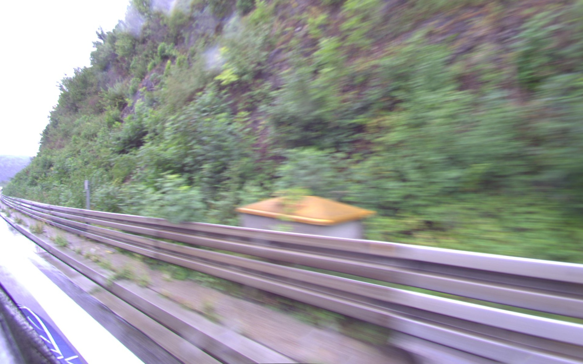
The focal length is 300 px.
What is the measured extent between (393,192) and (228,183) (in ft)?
11.3

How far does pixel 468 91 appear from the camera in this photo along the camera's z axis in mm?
4334

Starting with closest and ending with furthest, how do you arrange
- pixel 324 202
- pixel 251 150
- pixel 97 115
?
pixel 324 202
pixel 251 150
pixel 97 115

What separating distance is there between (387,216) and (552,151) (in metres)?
2.39

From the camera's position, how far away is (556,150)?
451 centimetres

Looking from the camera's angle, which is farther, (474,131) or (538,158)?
(474,131)

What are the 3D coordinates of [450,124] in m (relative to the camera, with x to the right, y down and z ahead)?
(2.89, -0.97, 5.37)

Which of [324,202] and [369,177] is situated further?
[369,177]

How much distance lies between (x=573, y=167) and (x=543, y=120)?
0.77 meters

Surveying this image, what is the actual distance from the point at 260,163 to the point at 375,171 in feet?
9.75

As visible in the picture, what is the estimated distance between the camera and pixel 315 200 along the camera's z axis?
12.9 feet

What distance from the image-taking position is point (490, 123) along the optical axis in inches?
191

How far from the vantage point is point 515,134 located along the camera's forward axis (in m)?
4.98

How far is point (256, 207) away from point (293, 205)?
273cm

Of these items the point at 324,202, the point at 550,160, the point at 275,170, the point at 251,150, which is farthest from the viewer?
the point at 251,150

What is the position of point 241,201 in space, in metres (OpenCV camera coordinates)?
(-0.93, 0.42, 6.29)

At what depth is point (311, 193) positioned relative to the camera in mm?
4161

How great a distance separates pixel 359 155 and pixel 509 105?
2.76 metres

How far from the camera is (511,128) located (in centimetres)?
466

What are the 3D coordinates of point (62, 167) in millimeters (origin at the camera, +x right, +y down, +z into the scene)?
(-15846, -945, 21388)

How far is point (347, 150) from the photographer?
6749 mm

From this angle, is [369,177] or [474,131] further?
[474,131]

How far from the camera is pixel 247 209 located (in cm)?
525
